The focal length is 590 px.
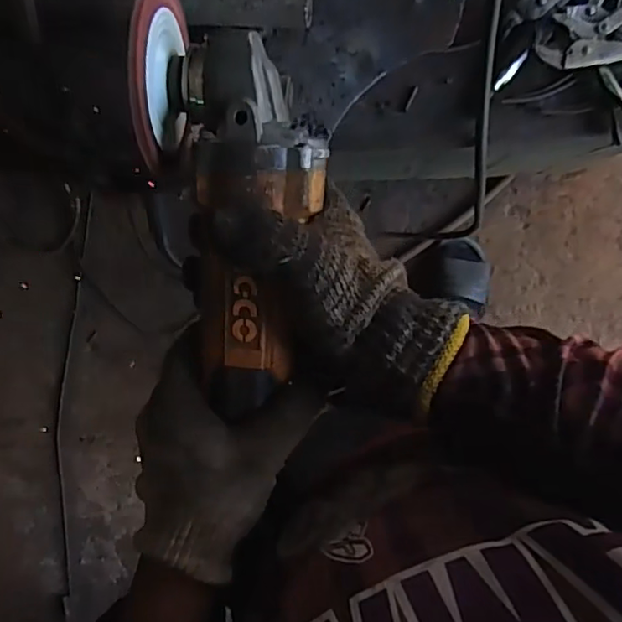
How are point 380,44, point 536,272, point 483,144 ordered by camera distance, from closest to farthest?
point 380,44 → point 483,144 → point 536,272

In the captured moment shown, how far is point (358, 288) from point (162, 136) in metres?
0.136

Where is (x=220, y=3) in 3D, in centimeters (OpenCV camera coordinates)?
(-5.6, -18.9, 36.6)

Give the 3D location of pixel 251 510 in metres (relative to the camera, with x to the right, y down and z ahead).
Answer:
(-0.034, 0.112, 0.325)

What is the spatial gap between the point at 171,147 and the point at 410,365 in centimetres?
18.3

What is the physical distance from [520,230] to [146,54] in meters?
1.041

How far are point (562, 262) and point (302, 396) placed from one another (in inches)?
40.12

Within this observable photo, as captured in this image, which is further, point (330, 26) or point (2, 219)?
point (2, 219)

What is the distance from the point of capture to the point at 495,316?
1.222 meters

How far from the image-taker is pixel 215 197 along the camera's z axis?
30.9cm

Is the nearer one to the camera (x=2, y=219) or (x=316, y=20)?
(x=316, y=20)

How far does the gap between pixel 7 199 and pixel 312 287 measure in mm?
1168

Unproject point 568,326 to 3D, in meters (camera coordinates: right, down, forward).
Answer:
(0.517, 0.033, 1.222)

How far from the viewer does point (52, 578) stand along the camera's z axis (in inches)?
53.21

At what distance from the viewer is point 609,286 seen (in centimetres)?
121.4

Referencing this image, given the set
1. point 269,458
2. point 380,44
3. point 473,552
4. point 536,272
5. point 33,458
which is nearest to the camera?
point 473,552

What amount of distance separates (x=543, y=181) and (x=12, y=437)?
1.306 meters

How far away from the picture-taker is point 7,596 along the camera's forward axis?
4.374 ft

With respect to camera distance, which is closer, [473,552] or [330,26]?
[473,552]

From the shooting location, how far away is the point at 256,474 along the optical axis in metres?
0.325

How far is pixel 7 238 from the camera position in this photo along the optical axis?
125.9cm

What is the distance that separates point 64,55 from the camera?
346 mm

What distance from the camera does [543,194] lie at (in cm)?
119.2
